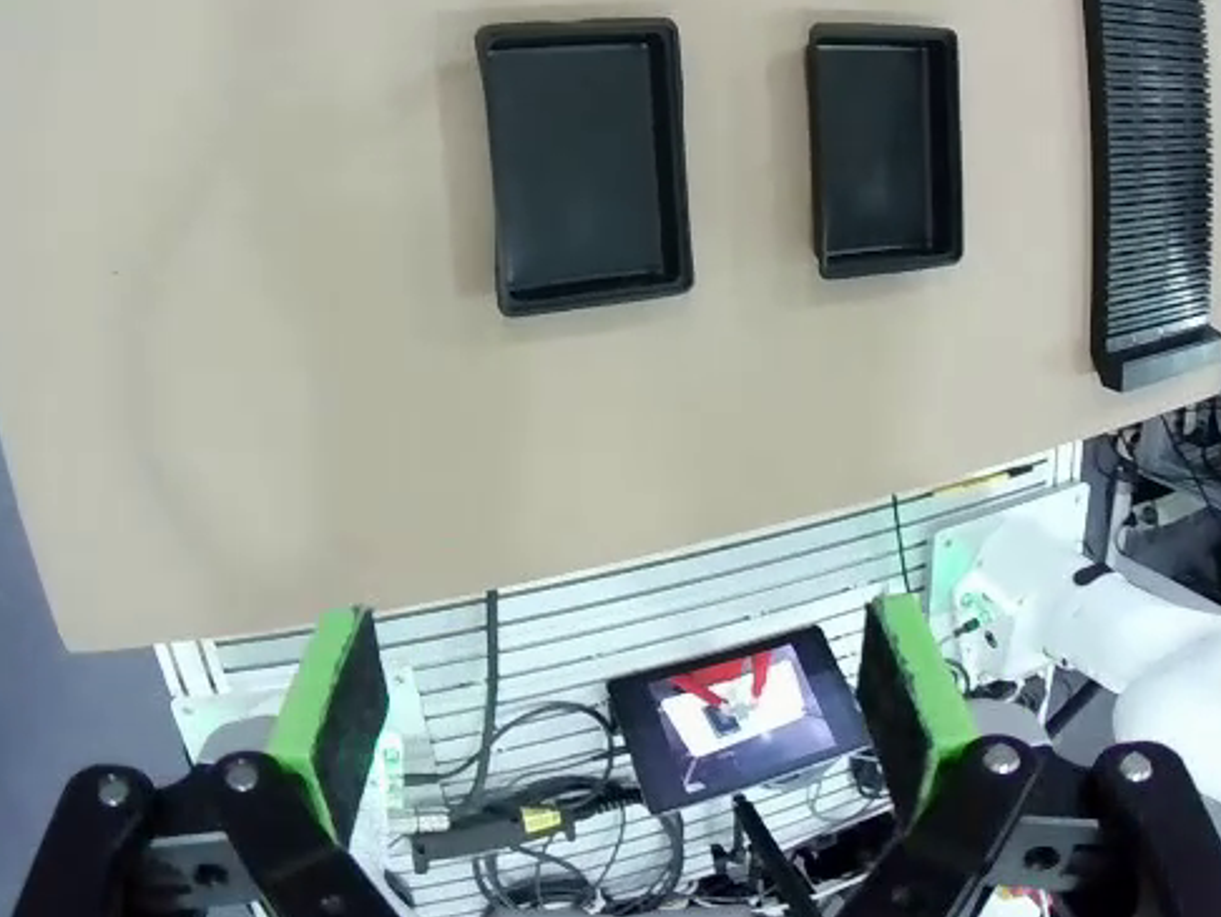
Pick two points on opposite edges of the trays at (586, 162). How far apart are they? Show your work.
Real span ≈ 19.3 cm
Edges: (575, 20), (599, 305)
Span in pixels = √((599 − 575)² + (305 − 20)²) = 286 px
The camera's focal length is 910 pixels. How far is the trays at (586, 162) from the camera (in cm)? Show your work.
Depth = focal length × real span / span in pixels = 910 × 19.3 / 286 = 61.4 cm
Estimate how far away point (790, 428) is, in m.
0.718
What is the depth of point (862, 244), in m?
0.703
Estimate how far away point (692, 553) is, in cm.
87.2
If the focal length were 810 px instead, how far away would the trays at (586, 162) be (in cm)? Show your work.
Depth = focal length × real span / span in pixels = 810 × 19.3 / 286 = 54.7 cm
